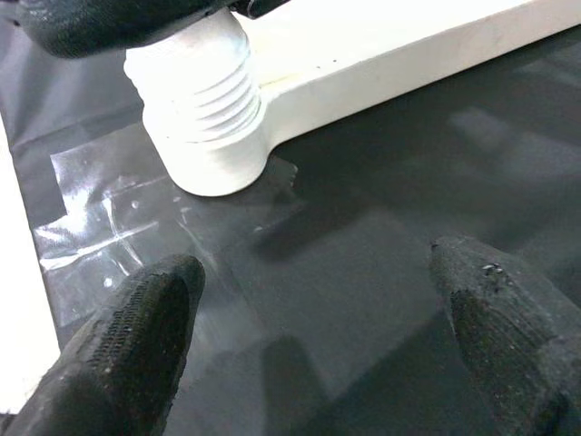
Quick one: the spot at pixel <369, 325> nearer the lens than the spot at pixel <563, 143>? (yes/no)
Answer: yes
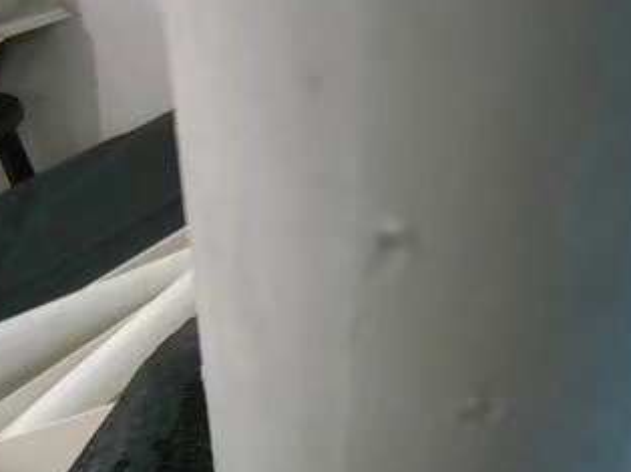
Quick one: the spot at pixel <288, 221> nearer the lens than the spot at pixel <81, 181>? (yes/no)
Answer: yes
